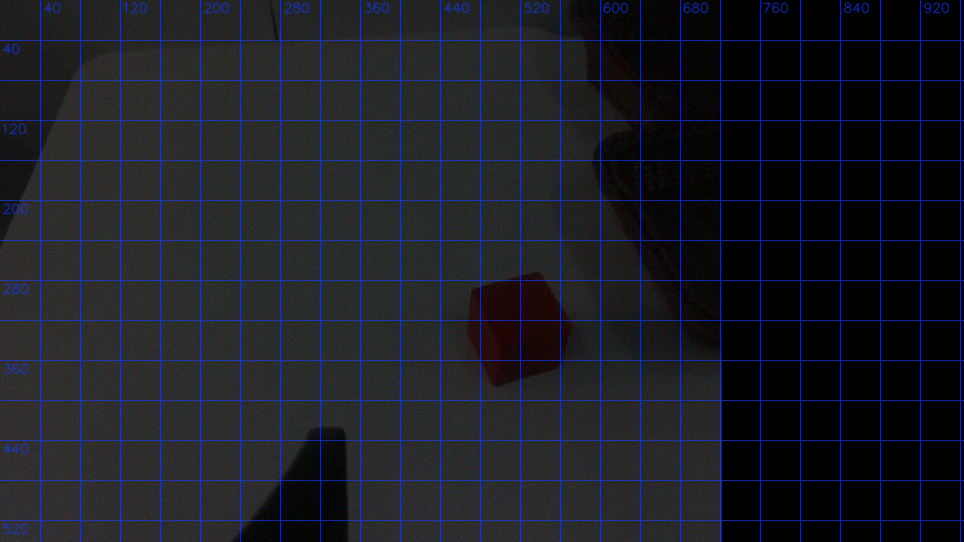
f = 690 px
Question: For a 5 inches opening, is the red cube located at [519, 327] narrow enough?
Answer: Yes.

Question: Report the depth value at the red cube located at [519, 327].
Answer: Its depth is about 17.1 inches.

